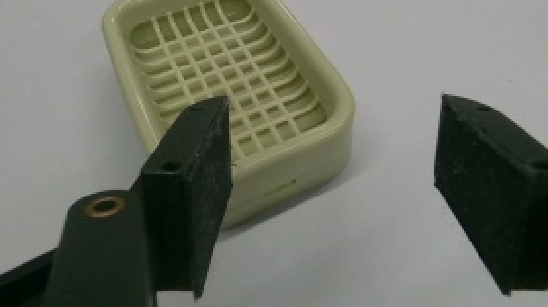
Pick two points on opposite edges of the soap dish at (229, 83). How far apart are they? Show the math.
True size: about 8.4 cm
Edge pixels: (139, 130), (318, 47)
Size in pixels = sqrt((318 - 139)^2 + (130 - 47)^2) = 197 px
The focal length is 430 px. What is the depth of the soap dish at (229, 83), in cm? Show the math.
Distance = focal length * true size / size in pixels = 430 * 8.4 / 197 = 18.3 cm
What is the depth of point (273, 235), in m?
0.169
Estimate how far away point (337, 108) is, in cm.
17.1
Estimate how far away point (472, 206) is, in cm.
8.7
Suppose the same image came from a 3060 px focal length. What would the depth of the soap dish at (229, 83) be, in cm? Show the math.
Distance = focal length * true size / size in pixels = 3060 * 8.4 / 197 = 130.5 cm
